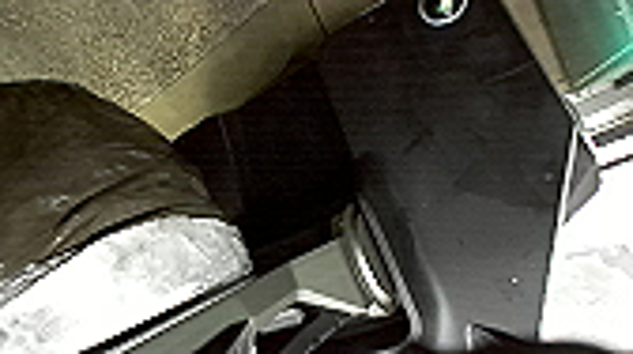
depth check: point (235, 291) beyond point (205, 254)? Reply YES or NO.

NO

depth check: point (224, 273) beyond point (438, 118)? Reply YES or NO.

NO

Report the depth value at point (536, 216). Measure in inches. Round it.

14

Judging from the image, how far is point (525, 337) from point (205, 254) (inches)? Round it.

13

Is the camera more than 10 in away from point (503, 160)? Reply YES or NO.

YES

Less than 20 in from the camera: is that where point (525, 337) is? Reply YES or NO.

YES

